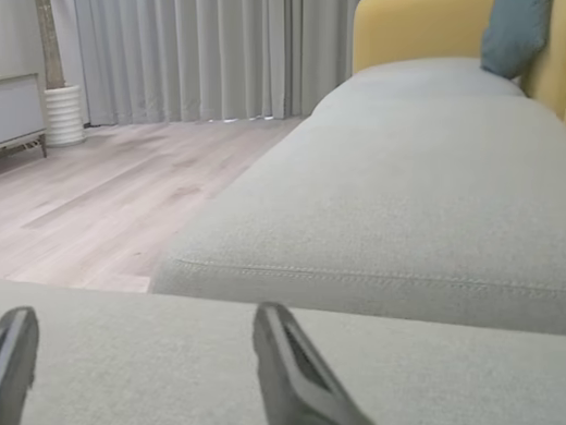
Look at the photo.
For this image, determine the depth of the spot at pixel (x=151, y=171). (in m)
Roughly 2.57 m
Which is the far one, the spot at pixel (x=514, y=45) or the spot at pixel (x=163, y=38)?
The spot at pixel (x=163, y=38)
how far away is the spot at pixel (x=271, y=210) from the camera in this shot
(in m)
Roughly 0.69 m
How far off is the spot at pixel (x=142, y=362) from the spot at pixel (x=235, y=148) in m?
Roughly 2.67 m
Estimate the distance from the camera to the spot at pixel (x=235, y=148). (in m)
Roughly 2.95 m
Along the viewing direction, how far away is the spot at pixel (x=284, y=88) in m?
Roughly 3.84 m
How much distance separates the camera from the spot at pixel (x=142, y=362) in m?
Roughly 0.33 m
